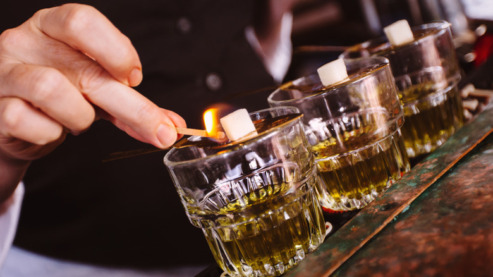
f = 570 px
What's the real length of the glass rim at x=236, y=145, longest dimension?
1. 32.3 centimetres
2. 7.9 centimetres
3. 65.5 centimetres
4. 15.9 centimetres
2
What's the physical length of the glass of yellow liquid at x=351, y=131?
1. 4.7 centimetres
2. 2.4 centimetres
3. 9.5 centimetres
3
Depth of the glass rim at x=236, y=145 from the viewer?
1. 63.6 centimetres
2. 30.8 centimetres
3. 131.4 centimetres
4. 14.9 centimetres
2
